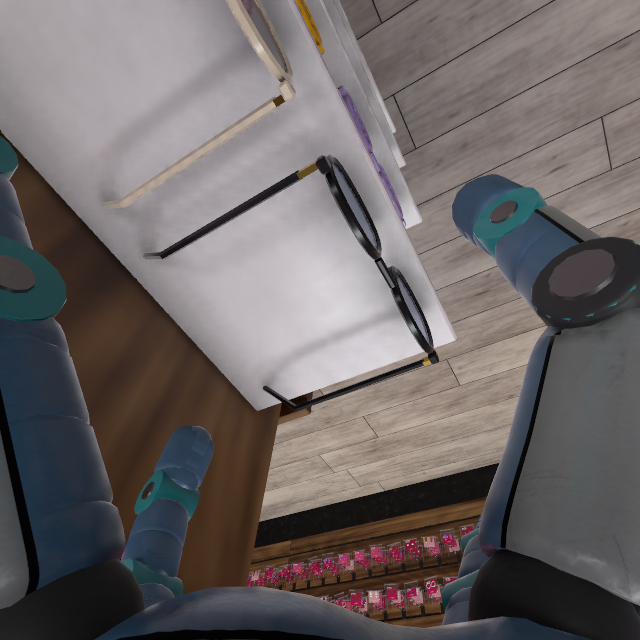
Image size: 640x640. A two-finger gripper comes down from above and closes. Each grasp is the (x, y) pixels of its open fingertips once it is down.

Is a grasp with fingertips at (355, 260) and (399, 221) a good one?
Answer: Yes

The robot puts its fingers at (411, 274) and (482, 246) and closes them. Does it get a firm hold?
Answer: No

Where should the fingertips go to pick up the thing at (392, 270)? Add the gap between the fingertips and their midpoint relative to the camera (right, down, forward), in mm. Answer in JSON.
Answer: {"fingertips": [[362, 264], [406, 244]], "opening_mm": 28, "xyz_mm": [37, -37, 246]}

